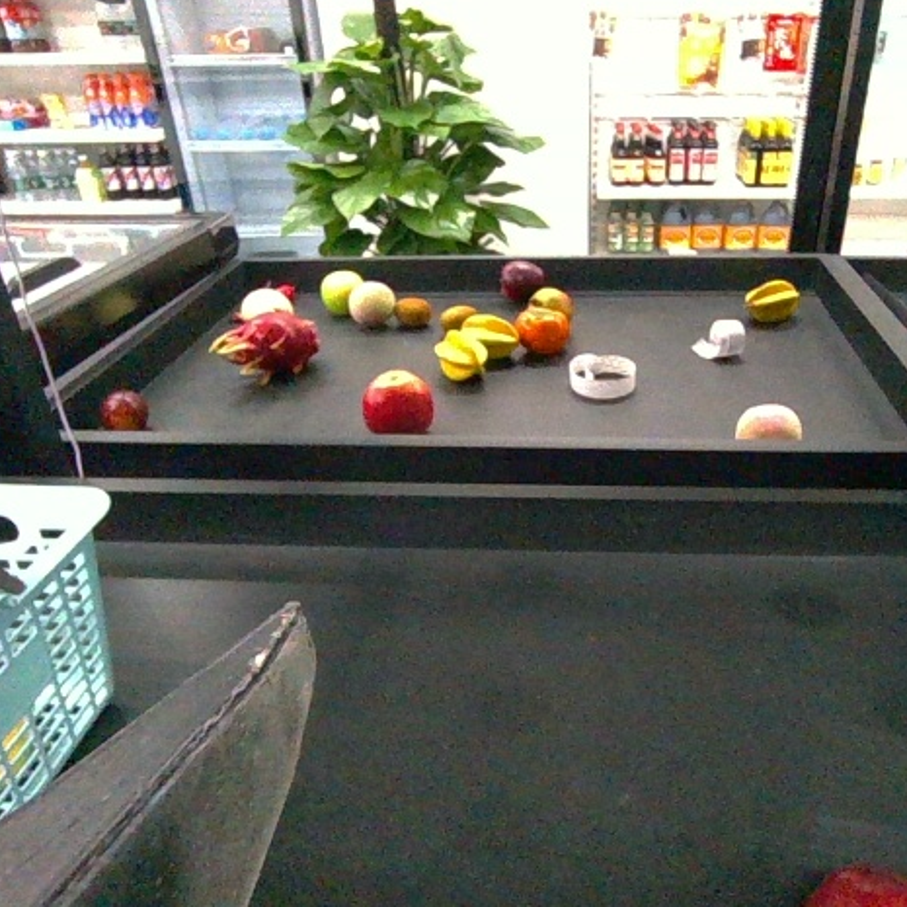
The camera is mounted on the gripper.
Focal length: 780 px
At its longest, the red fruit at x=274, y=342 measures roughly 0.13 meters.
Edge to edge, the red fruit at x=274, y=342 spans 0.09 meters.
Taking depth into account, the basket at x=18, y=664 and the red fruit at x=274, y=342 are 0.71 meters apart.
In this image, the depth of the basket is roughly 0.52 meters.
